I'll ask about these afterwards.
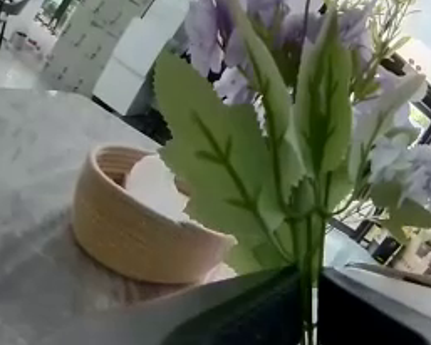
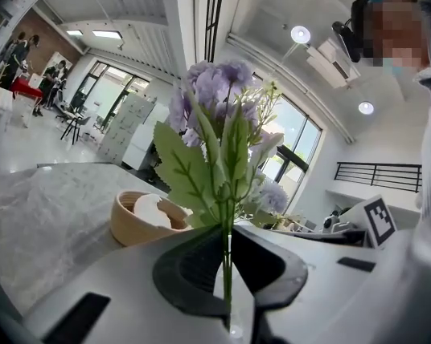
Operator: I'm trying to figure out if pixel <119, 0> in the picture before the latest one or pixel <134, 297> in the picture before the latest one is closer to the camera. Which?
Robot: Pixel <134, 297> in the picture before the latest one
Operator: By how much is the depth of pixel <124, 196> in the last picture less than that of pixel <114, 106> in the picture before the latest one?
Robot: 8.8 ft
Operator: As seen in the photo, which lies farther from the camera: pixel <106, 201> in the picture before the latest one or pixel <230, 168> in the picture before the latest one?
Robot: Pixel <106, 201> in the picture before the latest one
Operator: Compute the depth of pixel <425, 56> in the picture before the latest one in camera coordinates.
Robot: 8.8 ft
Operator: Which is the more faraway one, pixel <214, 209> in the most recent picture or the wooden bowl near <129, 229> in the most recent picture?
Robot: The wooden bowl near <129, 229> in the most recent picture
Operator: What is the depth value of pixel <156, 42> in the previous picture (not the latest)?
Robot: 8.9 ft
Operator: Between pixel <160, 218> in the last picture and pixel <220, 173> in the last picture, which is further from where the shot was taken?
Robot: Pixel <160, 218> in the last picture
